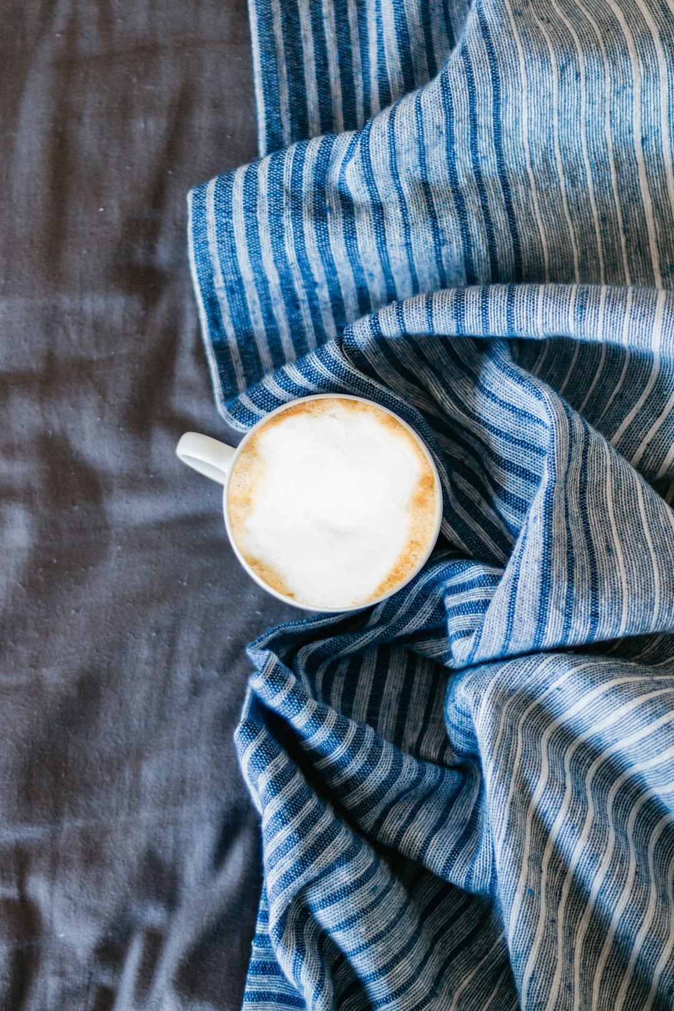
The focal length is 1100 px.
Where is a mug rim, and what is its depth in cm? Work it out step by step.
Position in the image: (289, 598)
Endpoints: (287, 401), (374, 603)
Apparent size = √((374 − 287)² + (603 − 401)²) = 220 px
Physical size ≈ 9.1 cm
Depth = focal length × physical size ÷ apparent size = 1100 × 9.1 ÷ 220 = 45.5 cm
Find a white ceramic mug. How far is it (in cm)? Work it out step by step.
Position in the image: (224, 466)
Endpoints: (178, 444), (435, 543)
Apparent size = √((435 − 178)² + (543 − 444)²) = 275 px
Physical size ≈ 11.6 cm
Depth = focal length × physical size ÷ apparent size = 1100 × 11.6 ÷ 275 = 46.4 cm
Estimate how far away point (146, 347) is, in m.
0.507
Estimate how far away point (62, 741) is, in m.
0.485
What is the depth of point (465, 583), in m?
0.476
